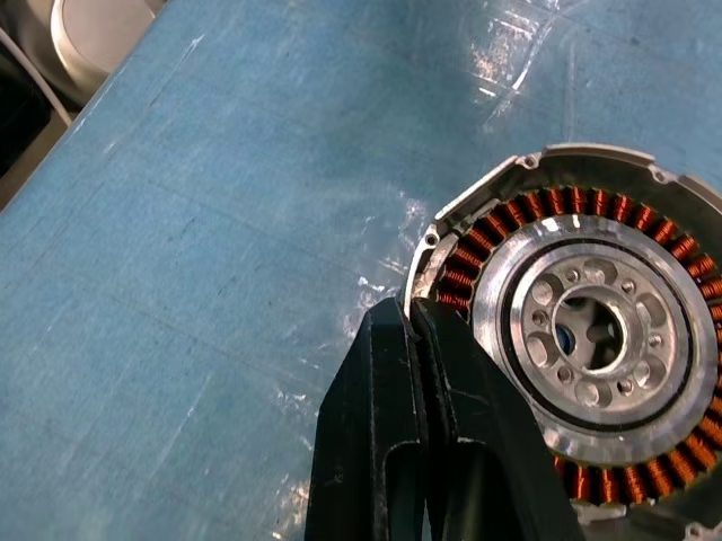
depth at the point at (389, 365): 0.072 metres
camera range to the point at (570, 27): 0.169 metres
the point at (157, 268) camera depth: 0.137 metres
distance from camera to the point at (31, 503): 0.118 metres
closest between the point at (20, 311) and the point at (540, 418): the point at (540, 418)
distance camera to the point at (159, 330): 0.132 metres
